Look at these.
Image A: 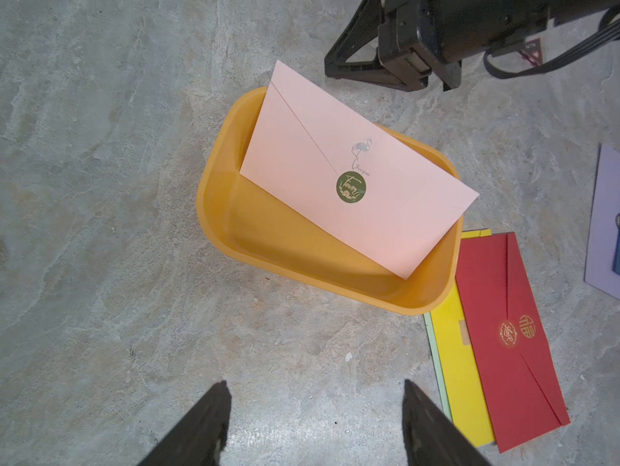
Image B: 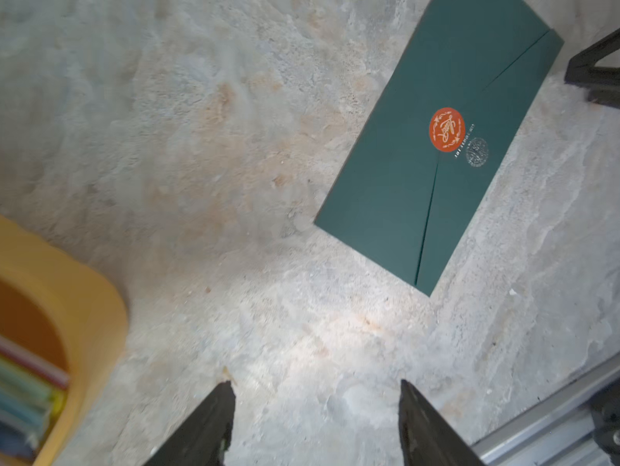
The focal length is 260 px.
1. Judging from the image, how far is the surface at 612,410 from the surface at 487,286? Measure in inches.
6.6 in
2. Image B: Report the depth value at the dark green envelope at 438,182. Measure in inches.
7.9 in
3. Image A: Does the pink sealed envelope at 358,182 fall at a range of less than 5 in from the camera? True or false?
false
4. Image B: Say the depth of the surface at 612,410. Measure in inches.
8.8 in
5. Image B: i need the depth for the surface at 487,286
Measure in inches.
8.3 in
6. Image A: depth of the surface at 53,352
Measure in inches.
9.2 in
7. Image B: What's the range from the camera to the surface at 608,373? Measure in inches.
9.1 in
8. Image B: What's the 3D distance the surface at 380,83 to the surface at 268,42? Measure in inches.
3.2 in
